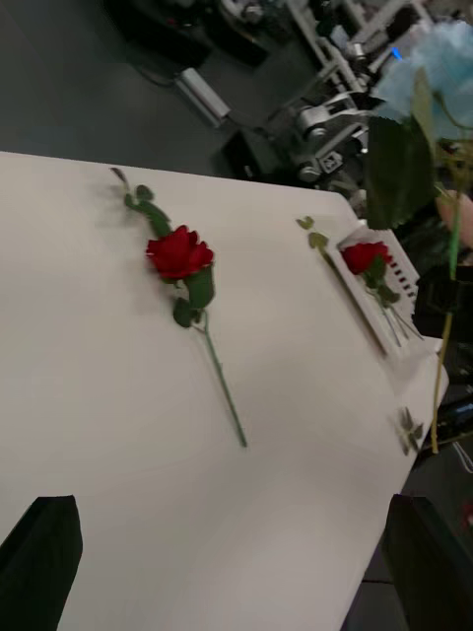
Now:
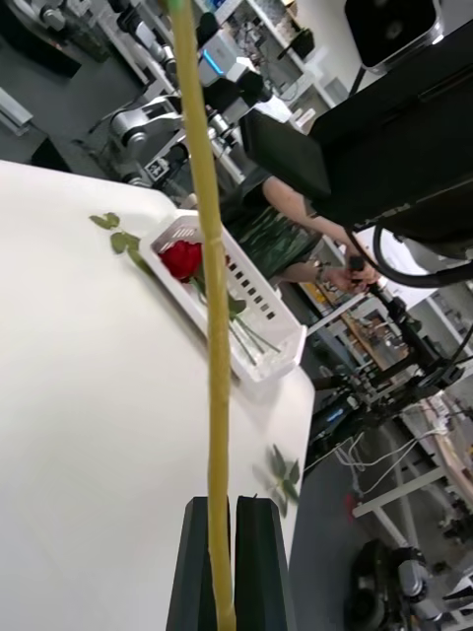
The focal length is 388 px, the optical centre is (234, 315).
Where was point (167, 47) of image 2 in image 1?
[357, 45]
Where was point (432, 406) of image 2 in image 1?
out of view
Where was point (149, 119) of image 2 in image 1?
[330, 115]
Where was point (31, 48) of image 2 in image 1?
[230, 44]
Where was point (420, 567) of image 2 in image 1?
out of view
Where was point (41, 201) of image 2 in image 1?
[271, 210]
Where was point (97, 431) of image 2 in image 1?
[302, 361]
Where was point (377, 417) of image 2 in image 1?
out of view
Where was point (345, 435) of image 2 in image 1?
[471, 427]
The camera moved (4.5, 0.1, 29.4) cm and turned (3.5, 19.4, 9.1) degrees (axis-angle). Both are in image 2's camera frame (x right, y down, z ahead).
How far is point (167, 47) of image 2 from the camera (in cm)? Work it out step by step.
Same point in image 1: (357, 45)
Lens distortion: too large to triangulate
Depth ≈ 205.2 cm
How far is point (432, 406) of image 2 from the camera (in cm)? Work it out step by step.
Same point in image 1: out of view, so can't triangulate
Depth ≈ 316.0 cm
